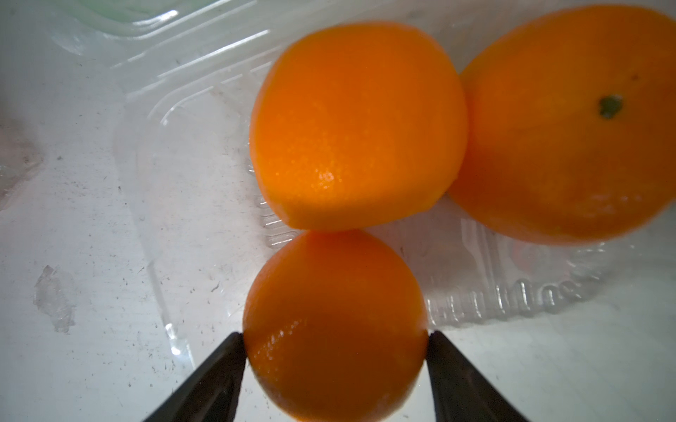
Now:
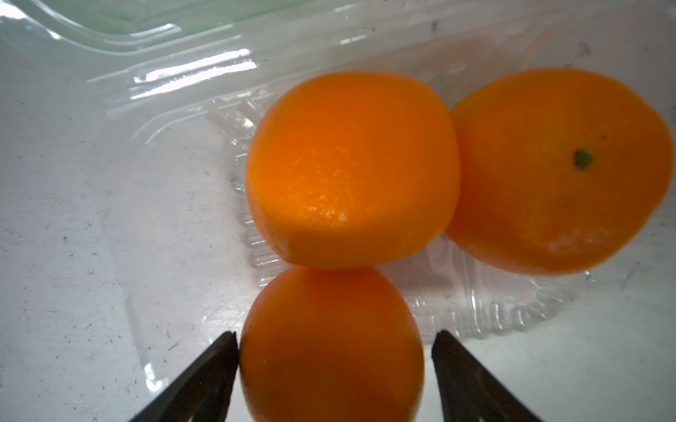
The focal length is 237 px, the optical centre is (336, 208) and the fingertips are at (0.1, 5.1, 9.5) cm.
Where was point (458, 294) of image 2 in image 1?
[480, 272]
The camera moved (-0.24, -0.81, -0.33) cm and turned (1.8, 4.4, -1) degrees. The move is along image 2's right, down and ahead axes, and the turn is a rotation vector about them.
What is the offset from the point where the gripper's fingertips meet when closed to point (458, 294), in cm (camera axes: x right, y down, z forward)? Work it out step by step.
Match in image 1: (480, 272)
Lens distortion: small, but non-square pixels can throw off triangulation
Estimated depth ≈ 13.6 cm
Right of the camera ≈ 7.1 cm
Down from the camera ≈ 4.6 cm
From the fingertips = (right, down, depth) - fingertips = (7.1, 4.6, 13.6) - (0.1, 5.1, 9.5) = (7.0, -0.5, 4.1) cm
If I closed now, would that point be between the fingertips? no
